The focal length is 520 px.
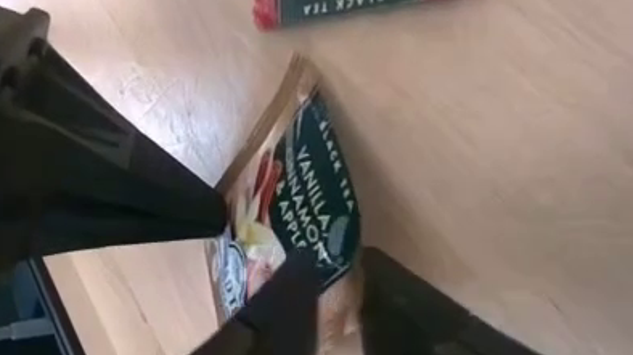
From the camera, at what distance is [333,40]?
0.409 feet

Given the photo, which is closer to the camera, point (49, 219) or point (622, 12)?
point (622, 12)

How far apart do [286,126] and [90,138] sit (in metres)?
0.054

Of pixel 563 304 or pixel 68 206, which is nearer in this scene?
pixel 563 304

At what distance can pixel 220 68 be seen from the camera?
15.8 cm

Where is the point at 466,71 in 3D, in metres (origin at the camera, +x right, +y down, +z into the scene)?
(0.029, -0.020, 0.102)

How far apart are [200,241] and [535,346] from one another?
4.64 inches

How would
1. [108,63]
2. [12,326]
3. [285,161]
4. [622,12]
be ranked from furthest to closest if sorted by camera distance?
[12,326], [108,63], [285,161], [622,12]

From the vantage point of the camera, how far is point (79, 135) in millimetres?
138

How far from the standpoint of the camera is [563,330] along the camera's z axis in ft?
0.315

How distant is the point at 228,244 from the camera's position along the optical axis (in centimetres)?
16.2

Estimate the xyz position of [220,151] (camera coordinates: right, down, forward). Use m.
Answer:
(-0.030, -0.008, 0.164)

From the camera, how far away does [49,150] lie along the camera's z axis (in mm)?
133

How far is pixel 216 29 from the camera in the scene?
0.156 meters

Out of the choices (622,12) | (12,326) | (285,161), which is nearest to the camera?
(622,12)

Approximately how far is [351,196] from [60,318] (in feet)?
0.870

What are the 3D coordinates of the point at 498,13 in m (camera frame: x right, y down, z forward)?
(0.033, -0.030, 0.096)

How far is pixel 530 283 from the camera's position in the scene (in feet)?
0.325

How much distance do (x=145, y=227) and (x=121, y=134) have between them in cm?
2.8

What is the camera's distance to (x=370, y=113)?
0.120 meters

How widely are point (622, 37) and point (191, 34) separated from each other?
12.3cm

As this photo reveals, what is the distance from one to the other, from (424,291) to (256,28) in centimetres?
9.2

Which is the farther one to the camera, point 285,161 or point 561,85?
point 285,161
